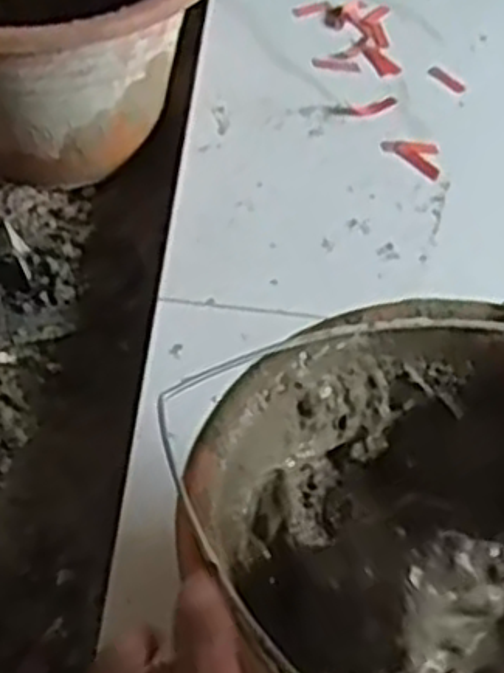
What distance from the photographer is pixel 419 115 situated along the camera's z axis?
2.763ft

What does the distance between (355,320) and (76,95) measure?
0.355m

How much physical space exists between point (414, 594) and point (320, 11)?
0.637 meters

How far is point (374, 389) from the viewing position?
0.512 m

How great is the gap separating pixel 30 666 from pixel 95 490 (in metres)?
0.125

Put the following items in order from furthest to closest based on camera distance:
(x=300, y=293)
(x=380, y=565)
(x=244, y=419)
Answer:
(x=300, y=293)
(x=244, y=419)
(x=380, y=565)

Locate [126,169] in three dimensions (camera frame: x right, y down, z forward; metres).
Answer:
(-0.104, -0.134, 0.840)

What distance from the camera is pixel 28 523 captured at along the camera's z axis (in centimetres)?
62.9

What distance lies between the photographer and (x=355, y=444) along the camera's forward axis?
1.715 feet

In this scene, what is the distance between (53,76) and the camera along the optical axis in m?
0.728

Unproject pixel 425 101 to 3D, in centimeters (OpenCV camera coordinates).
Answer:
(14.0, -18.6, 85.3)

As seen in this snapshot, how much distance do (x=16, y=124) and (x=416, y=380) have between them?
40.7cm

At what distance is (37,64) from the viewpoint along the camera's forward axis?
716 mm

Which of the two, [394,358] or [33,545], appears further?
[33,545]

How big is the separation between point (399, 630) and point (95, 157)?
0.521 meters

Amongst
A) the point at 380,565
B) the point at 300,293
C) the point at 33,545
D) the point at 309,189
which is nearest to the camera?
the point at 380,565

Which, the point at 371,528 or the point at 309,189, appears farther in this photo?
the point at 309,189

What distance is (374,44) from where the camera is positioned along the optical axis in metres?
0.896

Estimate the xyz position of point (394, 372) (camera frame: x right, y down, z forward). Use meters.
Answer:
(0.072, 0.020, 0.510)

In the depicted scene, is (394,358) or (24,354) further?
(24,354)

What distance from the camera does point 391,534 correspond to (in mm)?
421

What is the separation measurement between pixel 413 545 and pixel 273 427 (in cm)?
9.8

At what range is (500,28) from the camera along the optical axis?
92.3 cm
